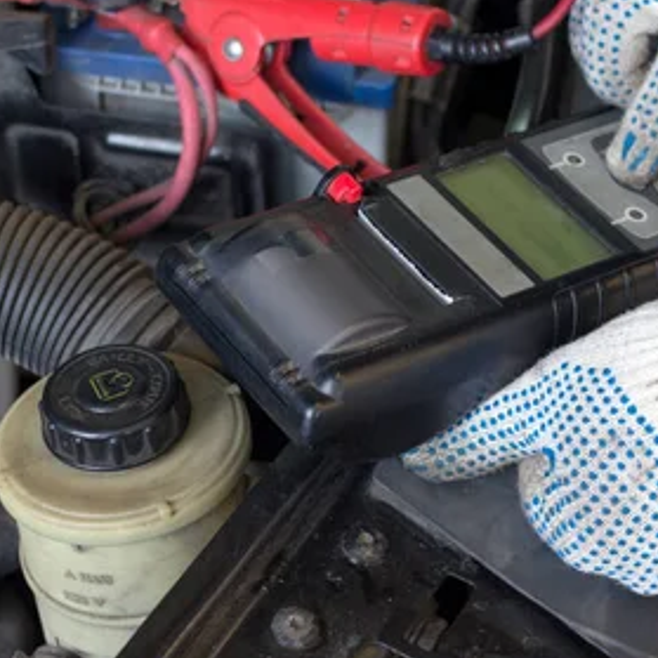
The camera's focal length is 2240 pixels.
### So how far is the white knitted glove at (654, 453) from the digital multimeter at (465, 274)?
That's roughly 3.9 inches.

### Kindly provide the distance between the plastic reservoir bottle at (116, 487) and the red jumper cable clamp at (237, 24).
Estimated: 9.2 inches.

### How far back from the lens is the white knitted glove at (654, 453)?
Roughly 30.0 inches.

### What's the camera depth reading for the red jumper cable clamp at (237, 24)?
Approximately 36.4 inches.

### does the digital multimeter at (465, 274) sit further than 20 inches away from the lens
Yes.

### The plastic reservoir bottle at (116, 487) is how far from the camera?
Looks like 30.4 inches.

### Please report the distance between the lens and pixel (468, 246).
Close to 32.3 inches.

### Quick one: depth of pixel (425, 331)?
It's 30.6 inches away.

